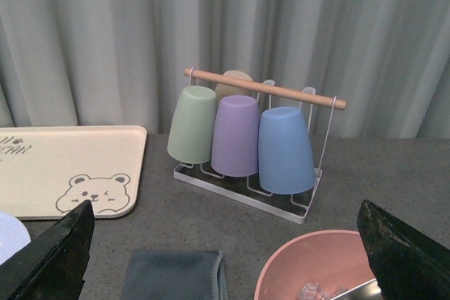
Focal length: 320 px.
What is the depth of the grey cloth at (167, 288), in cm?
38.2
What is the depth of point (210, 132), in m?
0.495
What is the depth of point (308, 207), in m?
0.495
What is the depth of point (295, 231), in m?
0.467
